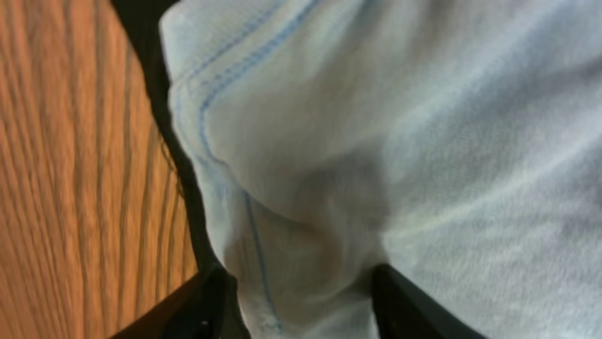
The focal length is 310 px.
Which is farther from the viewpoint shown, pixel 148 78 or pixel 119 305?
pixel 119 305

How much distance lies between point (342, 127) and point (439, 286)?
5.9cm

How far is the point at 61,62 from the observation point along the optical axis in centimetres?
9.7

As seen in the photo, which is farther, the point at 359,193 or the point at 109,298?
the point at 109,298

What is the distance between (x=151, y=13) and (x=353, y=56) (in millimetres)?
59

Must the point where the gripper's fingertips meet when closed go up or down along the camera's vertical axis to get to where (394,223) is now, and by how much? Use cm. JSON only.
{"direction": "up", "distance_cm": 1.9}

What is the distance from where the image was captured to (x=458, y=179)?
0.262 feet

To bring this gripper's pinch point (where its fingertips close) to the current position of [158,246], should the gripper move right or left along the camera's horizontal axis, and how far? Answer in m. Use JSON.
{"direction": "left", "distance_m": 0.055}

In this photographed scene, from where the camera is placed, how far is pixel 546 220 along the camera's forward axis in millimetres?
81

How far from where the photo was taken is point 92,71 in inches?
3.81

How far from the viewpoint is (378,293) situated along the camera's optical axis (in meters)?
0.09

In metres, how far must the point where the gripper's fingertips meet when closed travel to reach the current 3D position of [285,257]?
0.008

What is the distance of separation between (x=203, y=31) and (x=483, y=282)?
10.6 cm

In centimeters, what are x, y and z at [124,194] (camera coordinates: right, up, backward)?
(-6.5, -1.0, -11.4)

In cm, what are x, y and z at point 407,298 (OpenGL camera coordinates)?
(2.5, -3.0, -6.9)

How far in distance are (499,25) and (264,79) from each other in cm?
5.6

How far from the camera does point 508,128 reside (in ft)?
0.24

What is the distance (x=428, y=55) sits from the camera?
7.1 centimetres

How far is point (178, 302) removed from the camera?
0.07m

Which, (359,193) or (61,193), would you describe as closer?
(359,193)

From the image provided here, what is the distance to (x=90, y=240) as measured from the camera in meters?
0.12

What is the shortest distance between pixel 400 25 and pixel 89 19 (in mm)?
89

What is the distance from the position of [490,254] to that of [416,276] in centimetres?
2.2

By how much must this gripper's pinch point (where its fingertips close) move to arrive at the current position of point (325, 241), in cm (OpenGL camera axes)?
(0.8, 1.3, 0.3)

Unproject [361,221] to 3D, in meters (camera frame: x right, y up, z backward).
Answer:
(0.019, -0.016, -0.089)
